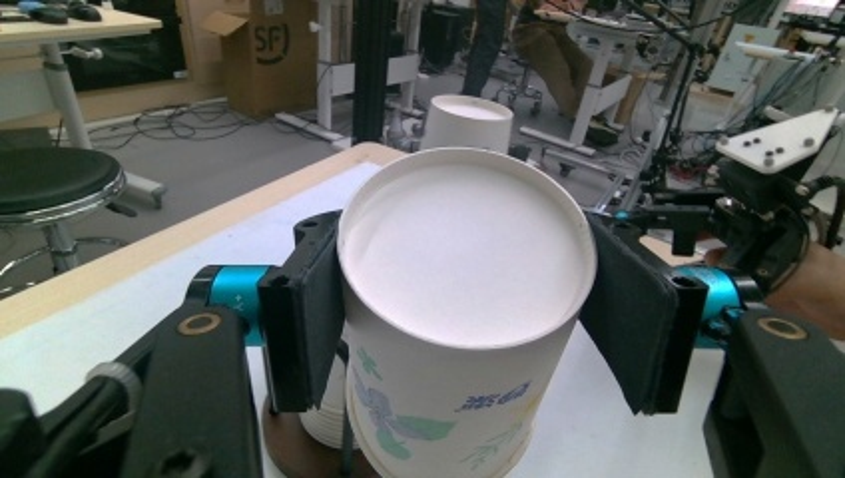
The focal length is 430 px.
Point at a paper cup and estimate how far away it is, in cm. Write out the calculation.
Location: (467, 249)
Opposite edges: (347, 312), (576, 312)
Size in pixels = 576 - 347 = 229 px
Physical size ≈ 4.6 cm
Depth = focal length × physical size / size in pixels = 430 × 4.6 / 229 = 8.6 cm
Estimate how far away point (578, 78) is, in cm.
283.6
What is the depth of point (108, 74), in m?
2.19
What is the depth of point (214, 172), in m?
1.93
